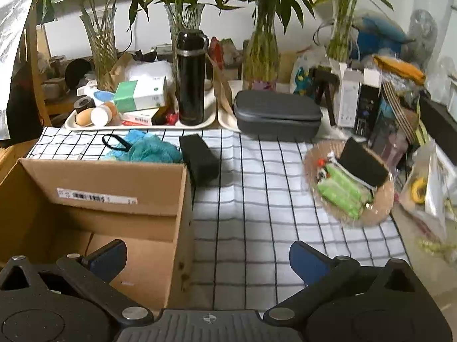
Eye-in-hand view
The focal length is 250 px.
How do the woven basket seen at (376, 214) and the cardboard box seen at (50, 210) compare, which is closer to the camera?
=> cardboard box
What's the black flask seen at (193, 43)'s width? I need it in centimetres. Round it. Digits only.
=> 6
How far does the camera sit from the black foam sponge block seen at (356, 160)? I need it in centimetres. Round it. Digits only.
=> 48
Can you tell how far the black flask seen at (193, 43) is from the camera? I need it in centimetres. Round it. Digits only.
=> 47
